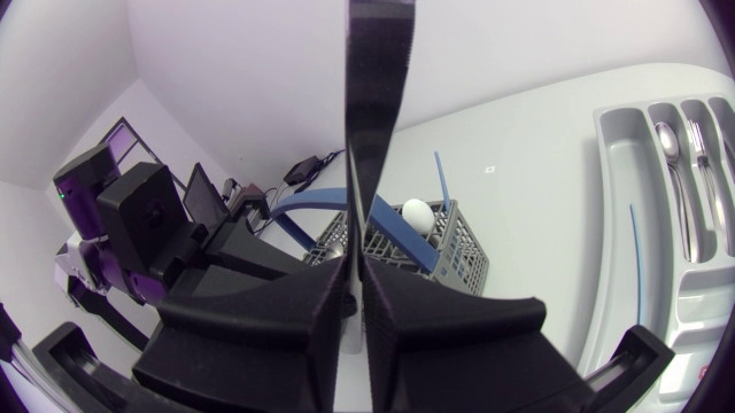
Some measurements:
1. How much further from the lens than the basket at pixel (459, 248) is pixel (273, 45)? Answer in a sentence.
Pixel (273, 45) sits deeper in the scene than the basket at pixel (459, 248), by 22.1 inches.
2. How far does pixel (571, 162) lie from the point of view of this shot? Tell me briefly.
The scene depth at pixel (571, 162) is 11.3 inches.
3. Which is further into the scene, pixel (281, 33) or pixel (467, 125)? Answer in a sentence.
As for pixel (281, 33) and pixel (467, 125), the farther away is pixel (281, 33).
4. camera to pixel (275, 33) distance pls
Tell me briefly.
The scene depth at pixel (275, 33) is 29.8 inches.
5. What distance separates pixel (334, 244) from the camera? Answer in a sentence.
From the viewpoint of this photo, pixel (334, 244) is 12.5 inches away.
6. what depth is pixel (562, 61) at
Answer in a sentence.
From where the picture was taken, pixel (562, 61) is about 15.2 inches away.
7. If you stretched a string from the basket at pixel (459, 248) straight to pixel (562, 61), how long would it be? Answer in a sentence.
A string stretched from the basket at pixel (459, 248) to pixel (562, 61) would measure 20.2 inches.
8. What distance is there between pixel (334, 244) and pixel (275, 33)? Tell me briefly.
The estimated distance from pixel (275, 33) to pixel (334, 244) is 31.7 inches.
